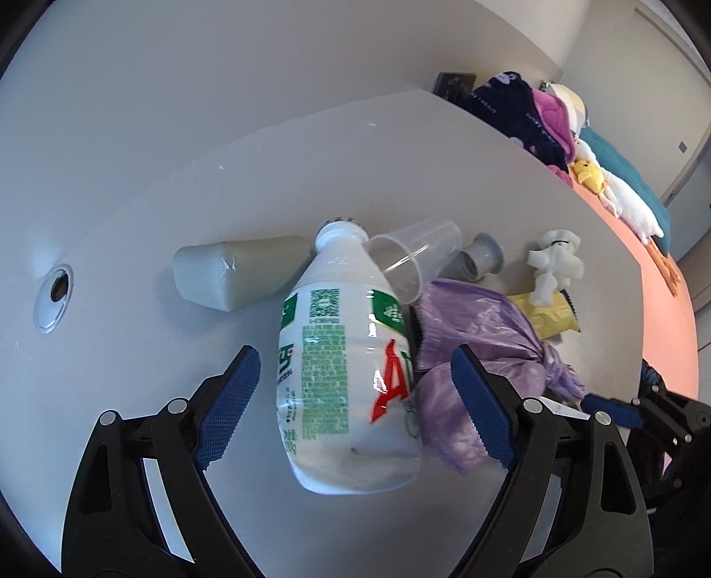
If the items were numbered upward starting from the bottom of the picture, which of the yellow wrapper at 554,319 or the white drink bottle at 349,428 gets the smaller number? the white drink bottle
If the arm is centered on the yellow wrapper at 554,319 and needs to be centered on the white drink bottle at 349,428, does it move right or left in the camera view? left
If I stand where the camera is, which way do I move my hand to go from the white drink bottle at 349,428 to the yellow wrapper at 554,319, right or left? right
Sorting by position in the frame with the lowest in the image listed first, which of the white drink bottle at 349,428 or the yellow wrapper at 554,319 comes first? the white drink bottle
